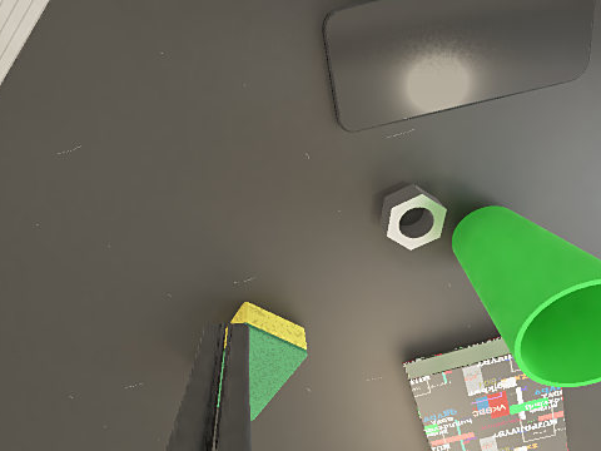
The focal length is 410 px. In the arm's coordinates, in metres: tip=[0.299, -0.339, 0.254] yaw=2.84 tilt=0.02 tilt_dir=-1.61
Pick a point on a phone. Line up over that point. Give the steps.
Phone: at (448, 54)
Where the gripper would land: (250, 138)
Gap right in the image ≈ 0.123 m
Gap up in the image ≈ 0.054 m
Image right, in the arm's axes = (cos(yaw), sin(yaw)) = (cos(2.84), sin(2.84)) = (-0.955, 0.297)
Image up, in the arm's axes = (-sin(yaw), cos(yaw)) = (-0.297, -0.955)
Move = gap right · image right + gap up · image up = 0.123 · (-0.955, 0.297) + 0.054 · (-0.297, -0.955) = (-0.134, -0.015) m
Goal = tip + move = (0.299, -0.339) + (-0.134, -0.015) = (0.165, -0.354) m
Length of the move = √((-0.134)² + (-0.015)²) = 0.135 m
Lined up before moving (within 0.02 m)? 0.135 ≥ 0.02, so no
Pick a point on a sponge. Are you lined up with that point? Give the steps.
Sponge: at (268, 353)
Where the gripper would land: (250, 138)
Gap right in the image ≈ 0.012 m
Gap up in the image ≈ -0.168 m
Image right, in the arm's axes = (cos(yaw), sin(yaw)) = (cos(2.84), sin(2.84)) = (-0.955, 0.297)
Image up, in the arm's axes = (-sin(yaw), cos(yaw)) = (-0.297, -0.955)
Move = gap right · image right + gap up · image up = 0.012 · (-0.955, 0.297) + (-0.168) · (-0.297, -0.955) = (0.038, 0.164) m
Goal = tip + move = (0.299, -0.339) + (0.038, 0.164) = (0.337, -0.175) m
Length of the move = √(0.038² + 0.164²) = 0.168 m
Lined up (within 0.02 m)? 0.168 ≥ 0.02, so no
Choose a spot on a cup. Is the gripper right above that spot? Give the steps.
Cup: at (571, 325)
Where the gripper would land: (250, 138)
Gap right in the image ≈ 0.204 m
Gap up in the image ≈ -0.100 m
Image right, in the arm's axes = (cos(yaw), sin(yaw)) = (cos(2.84), sin(2.84)) = (-0.955, 0.297)
Image up, in the arm's axes = (-sin(yaw), cos(yaw)) = (-0.297, -0.955)
Move = gap right · image right + gap up · image up = 0.204 · (-0.955, 0.297) + (-0.100) · (-0.297, -0.955) = (-0.165, 0.156) m
Goal = tip + move = (0.299, -0.339) + (-0.165, 0.156) = (0.134, -0.183) m
Length of the move = √((-0.165)² + 0.156²) = 0.227 m
Lined up (within 0.02 m)? 0.227 ≥ 0.02, so no
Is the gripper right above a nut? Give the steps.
Nut: at (421, 227)
Where the gripper would land: (250, 138)
Gap right in the image ≈ 0.126 m
Gap up in the image ≈ -0.065 m
Image right, in the arm's axes = (cos(yaw), sin(yaw)) = (cos(2.84), sin(2.84)) = (-0.955, 0.297)
Image up, in the arm's axes = (-sin(yaw), cos(yaw)) = (-0.297, -0.955)
Move = gap right · image right + gap up · image up = 0.126 · (-0.955, 0.297) + (-0.065) · (-0.297, -0.955) = (-0.101, 0.099) m
Goal = tip + move = (0.299, -0.339) + (-0.101, 0.099) = (0.198, -0.240) m
Length of the move = √((-0.101)² + 0.099²) = 0.141 m
Lined up (within 0.02 m)? 0.141 ≥ 0.02, so no
